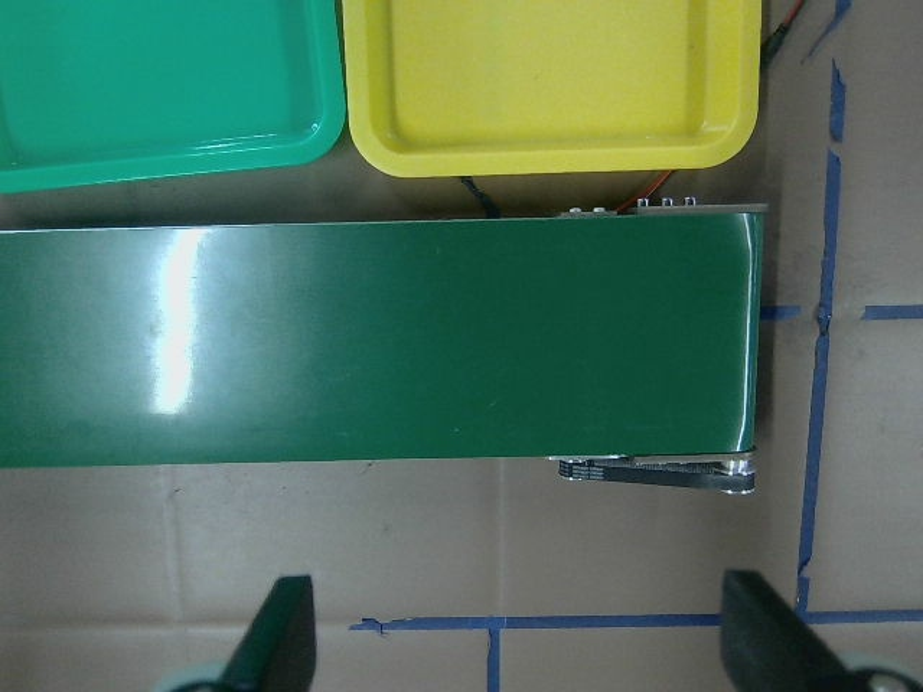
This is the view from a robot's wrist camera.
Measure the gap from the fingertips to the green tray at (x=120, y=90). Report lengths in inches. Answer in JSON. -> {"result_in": 17.6}
